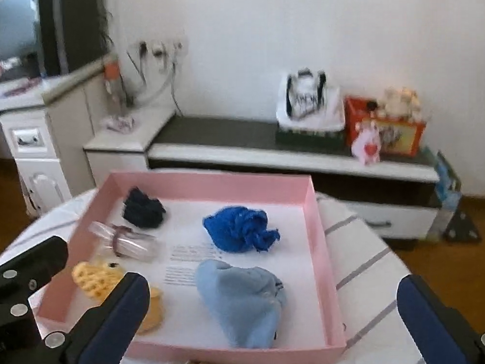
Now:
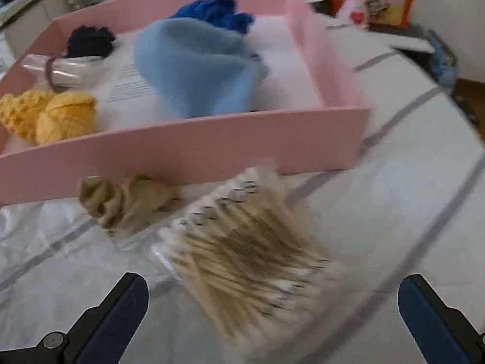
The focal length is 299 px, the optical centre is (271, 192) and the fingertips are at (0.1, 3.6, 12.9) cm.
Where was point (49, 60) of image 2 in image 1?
[116, 234]
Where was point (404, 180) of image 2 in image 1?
out of view
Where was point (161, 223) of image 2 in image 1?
out of view
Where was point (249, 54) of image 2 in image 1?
[275, 287]
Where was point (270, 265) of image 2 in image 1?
out of view
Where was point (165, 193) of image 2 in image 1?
out of view
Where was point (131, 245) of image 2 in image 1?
out of view
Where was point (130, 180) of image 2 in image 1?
out of view
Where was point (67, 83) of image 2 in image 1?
[129, 255]
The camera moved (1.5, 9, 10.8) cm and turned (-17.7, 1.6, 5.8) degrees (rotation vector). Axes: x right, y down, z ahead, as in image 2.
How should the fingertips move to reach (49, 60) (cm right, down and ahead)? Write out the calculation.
Same point in image 1: (116, 234)
Lens distortion: too large to triangulate
Depth ≈ 19.3 cm
Right of the camera ≈ -19.8 cm
Down from the camera ≈ -11.8 cm
Offset = (right, down, depth) − fingertips = (-19.8, -11.8, 19.3) − (0.1, 3.6, 12.9) = (-19.9, -15.4, 6.4) cm
Between the fingers? no
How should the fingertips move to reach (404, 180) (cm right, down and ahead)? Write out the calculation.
Same point in image 1: out of view, so can't triangulate
Depth ≈ 17.1 cm
Right of the camera ≈ 8.2 cm
Down from the camera ≈ -0.7 cm
Offset = (right, down, depth) − fingertips = (8.2, -0.7, 17.1) − (0.1, 3.6, 12.9) = (8.1, -4.3, 4.2) cm
Between the fingers? no
